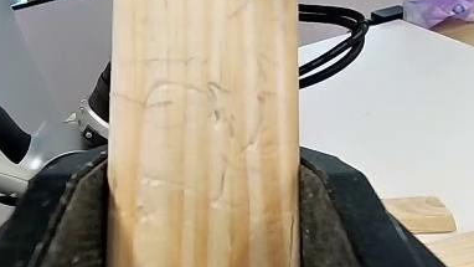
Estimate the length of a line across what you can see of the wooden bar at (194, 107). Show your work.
Actual size ~ 4.1 cm
Opposite edges: (112, 107), (297, 107)
Size in the image = 297 - 112 = 185 px
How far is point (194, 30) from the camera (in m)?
0.084
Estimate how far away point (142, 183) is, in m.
0.079
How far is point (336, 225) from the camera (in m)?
0.063
